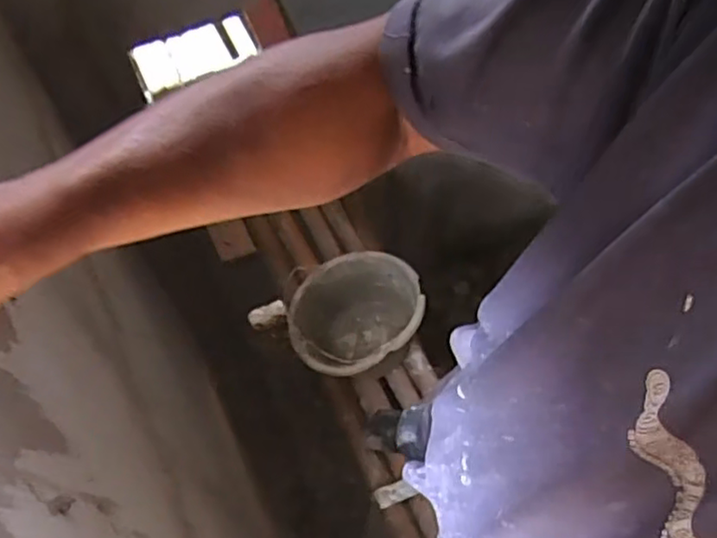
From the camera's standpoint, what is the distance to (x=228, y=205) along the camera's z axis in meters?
0.344

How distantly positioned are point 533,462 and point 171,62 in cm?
170.0

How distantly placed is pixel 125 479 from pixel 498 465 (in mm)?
610

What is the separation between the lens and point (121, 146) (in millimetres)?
320

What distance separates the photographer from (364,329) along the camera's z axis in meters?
1.484

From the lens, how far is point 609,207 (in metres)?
0.285

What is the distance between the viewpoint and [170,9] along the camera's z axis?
1.739 meters

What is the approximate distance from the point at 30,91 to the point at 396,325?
3.134 feet

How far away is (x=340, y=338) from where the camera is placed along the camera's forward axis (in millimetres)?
1473

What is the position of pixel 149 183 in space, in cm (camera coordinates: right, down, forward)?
(-10.0, -4.0, 31.6)

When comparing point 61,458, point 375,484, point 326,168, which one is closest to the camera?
point 326,168

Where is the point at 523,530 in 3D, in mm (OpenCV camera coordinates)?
(93, 148, 360)

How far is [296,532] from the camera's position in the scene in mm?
2722

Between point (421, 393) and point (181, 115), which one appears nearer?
point (181, 115)

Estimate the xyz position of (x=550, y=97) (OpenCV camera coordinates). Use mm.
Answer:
(83, -74, 289)

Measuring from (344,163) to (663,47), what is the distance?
16.3cm

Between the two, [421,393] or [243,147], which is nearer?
[243,147]

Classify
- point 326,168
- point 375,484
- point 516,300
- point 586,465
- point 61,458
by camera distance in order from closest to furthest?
point 586,465
point 326,168
point 516,300
point 61,458
point 375,484

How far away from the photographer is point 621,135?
0.867 ft

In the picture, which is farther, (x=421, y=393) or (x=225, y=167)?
(x=421, y=393)

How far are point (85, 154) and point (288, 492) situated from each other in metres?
2.684

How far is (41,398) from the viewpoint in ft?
2.311

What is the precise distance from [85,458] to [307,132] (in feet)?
1.875
